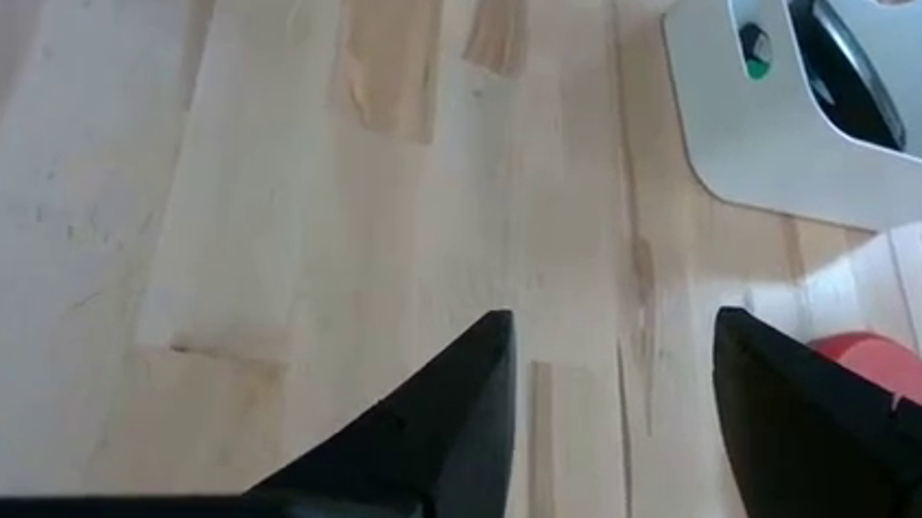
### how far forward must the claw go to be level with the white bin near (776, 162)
9.1 inches.

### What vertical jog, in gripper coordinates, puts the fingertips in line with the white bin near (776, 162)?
It's 1.4 inches down in the gripper's frame.

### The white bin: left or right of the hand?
Should be right.

